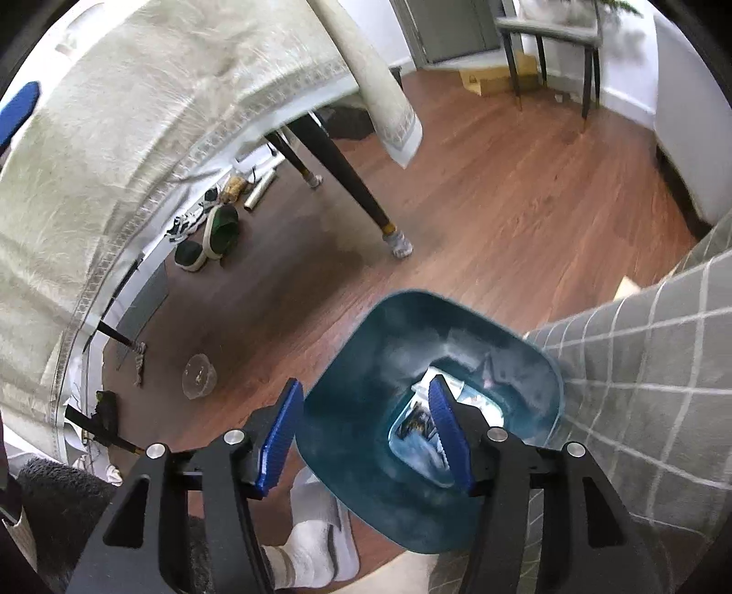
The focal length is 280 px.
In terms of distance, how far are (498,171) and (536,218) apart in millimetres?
223

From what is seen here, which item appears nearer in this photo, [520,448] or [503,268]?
[520,448]

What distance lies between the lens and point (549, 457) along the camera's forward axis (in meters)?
0.067

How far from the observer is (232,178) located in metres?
1.200

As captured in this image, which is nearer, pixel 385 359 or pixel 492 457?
pixel 492 457

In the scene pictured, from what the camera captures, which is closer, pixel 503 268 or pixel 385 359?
pixel 385 359

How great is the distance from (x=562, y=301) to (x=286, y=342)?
66.6 centimetres

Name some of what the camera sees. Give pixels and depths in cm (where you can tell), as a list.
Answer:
- draped table (137,137)
- checked-cloth table (641,389)
- teal bin (412,494)
- wooden floor (503,206): 65.2 cm

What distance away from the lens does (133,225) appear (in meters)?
0.248

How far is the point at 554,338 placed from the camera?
0.753ft

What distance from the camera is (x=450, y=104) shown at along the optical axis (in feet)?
3.316

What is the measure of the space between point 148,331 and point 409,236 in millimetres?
1239

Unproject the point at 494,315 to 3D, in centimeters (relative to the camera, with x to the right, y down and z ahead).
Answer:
(26.8, 1.5, 54.0)

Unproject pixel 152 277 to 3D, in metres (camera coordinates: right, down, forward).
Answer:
(-1.206, -0.175, 1.249)

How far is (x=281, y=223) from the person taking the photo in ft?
3.150

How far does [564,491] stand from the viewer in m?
0.050

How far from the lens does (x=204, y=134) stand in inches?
9.57

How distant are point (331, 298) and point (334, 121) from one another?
0.867 metres
